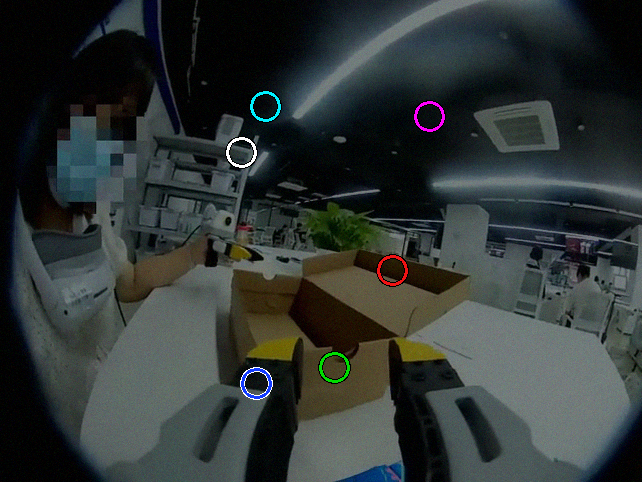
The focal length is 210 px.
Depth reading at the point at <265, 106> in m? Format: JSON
{"answer_m": 2.58}

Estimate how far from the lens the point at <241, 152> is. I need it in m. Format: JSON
{"answer_m": 2.22}

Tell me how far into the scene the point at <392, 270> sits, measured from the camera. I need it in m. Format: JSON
{"answer_m": 0.43}

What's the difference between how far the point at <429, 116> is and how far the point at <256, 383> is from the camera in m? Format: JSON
{"answer_m": 2.11}

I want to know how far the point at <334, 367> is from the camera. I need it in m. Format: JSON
{"answer_m": 0.16}

